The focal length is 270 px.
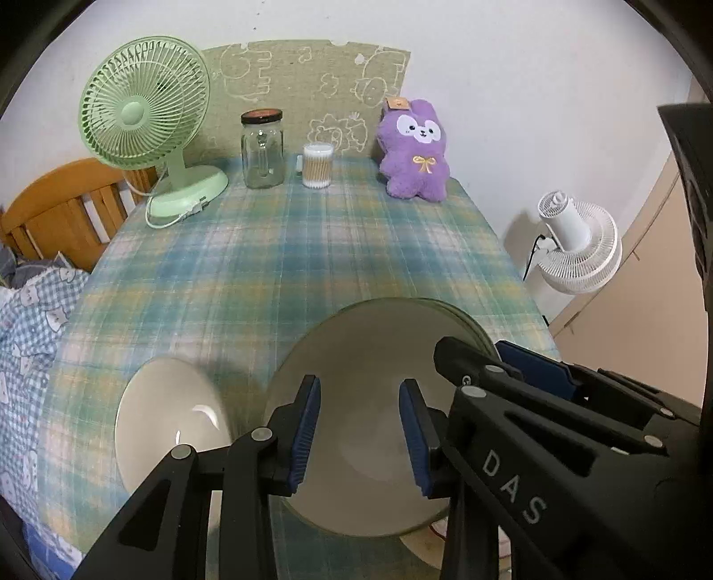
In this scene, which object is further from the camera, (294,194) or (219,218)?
(294,194)

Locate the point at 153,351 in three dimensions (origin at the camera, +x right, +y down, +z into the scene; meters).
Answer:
(-0.225, 0.044, 0.238)

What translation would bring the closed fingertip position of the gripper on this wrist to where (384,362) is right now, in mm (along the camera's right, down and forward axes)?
(15, -5, 23)

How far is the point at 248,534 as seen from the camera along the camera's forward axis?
0.04 meters

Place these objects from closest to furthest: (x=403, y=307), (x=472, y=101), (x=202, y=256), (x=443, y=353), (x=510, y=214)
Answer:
(x=443, y=353)
(x=403, y=307)
(x=202, y=256)
(x=472, y=101)
(x=510, y=214)

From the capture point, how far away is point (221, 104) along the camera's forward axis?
0.39m

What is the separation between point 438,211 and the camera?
1.528ft

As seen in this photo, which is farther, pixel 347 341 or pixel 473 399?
pixel 347 341

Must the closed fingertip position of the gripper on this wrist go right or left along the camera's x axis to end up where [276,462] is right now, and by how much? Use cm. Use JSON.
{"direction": "left", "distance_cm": 2.3}

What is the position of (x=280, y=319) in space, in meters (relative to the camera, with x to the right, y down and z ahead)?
(-0.084, 0.009, 0.287)

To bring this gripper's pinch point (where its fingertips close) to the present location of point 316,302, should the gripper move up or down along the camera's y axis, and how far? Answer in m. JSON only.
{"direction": "up", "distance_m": 0.044}

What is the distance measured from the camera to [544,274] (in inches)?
25.04

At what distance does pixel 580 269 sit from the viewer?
20.55 inches

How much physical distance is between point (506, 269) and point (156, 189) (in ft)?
2.17

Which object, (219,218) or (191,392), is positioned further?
(219,218)

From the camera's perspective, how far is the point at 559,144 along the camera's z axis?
0.49m

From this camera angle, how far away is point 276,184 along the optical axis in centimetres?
44.9

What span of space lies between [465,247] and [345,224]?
7.75 inches

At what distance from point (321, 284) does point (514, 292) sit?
0.28 metres

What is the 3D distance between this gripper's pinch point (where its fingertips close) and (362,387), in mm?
25

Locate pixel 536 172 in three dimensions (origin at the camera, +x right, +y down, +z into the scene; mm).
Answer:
(497, -387, 579)

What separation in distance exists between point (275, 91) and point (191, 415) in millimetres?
562

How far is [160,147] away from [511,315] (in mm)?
554

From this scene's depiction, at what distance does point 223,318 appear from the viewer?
27.6cm

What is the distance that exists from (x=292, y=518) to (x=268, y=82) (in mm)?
660

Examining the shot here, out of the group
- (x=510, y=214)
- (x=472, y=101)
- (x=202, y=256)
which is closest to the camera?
(x=202, y=256)

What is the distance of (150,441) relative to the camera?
13.4 centimetres
